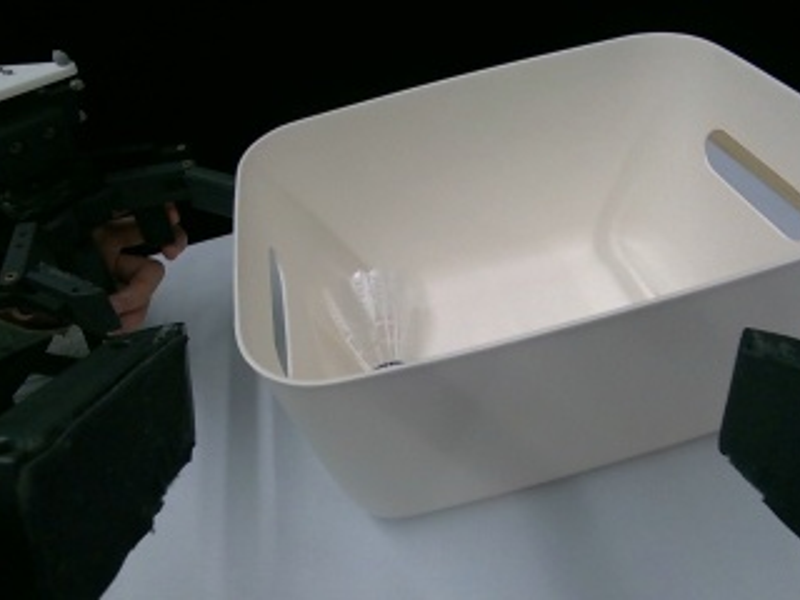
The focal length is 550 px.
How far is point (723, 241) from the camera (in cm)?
32.7
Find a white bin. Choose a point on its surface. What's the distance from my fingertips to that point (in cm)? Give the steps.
Where the fingertips would meet: pixel (444, 331), depth ≈ 11.2 cm
White bin: pixel (571, 251), depth ≈ 40.2 cm
Ahead = object depth - fingertip depth = 40.2 - 11.2 = 29.0 cm
Right of the fingertips ≈ 11.7 cm
Down from the fingertips ≈ -4.2 cm
Straight-line distance = √(ahead² + right² + down²) = √(29.0² + 11.7² + (-4.2)²) = 31.6 cm
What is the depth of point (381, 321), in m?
0.336
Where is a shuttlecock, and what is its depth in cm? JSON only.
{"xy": [378, 321], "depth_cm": 33.5}
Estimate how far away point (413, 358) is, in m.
0.357
